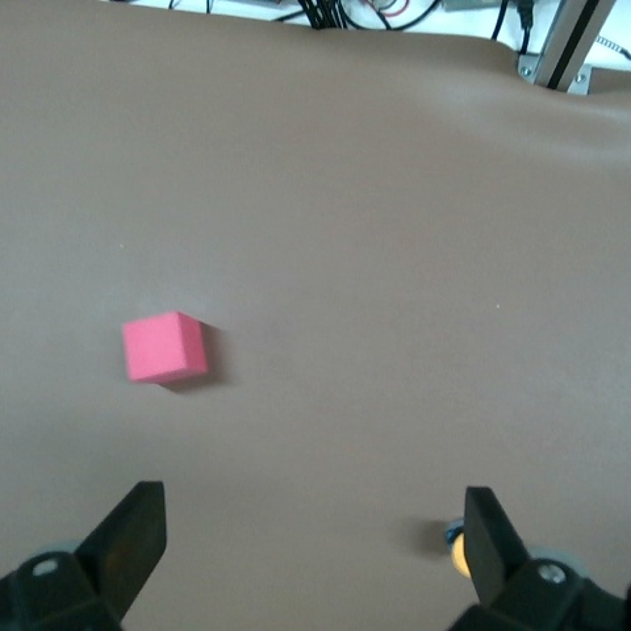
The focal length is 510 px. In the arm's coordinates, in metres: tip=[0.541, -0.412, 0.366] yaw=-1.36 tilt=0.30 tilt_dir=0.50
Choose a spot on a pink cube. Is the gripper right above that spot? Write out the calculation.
Pink cube: pixel (163, 345)
Spot straight below the gripper: (371, 450)
Error right in the picture ≈ -0.199 m
Error up in the picture ≈ 0.106 m
Picture right, in the arm's axes = (cos(yaw), sin(yaw)) = (cos(-1.36), sin(-1.36)) = (0.209, -0.978)
Picture up, in the arm's axes = (-sin(yaw), cos(yaw)) = (0.978, 0.209)
Move = error right × picture right + error up × picture up = -0.199 × (0.209, -0.978) + 0.106 × (0.978, 0.209) = (0.062, 0.217) m
Goal = tip + move = (0.541, -0.412) + (0.062, 0.217) = (0.603, -0.195) m
Distance to move = √(0.062² + 0.217²) = 0.226 m
Lined up (within 0.02 m)? 0.226 ≥ 0.02, so no
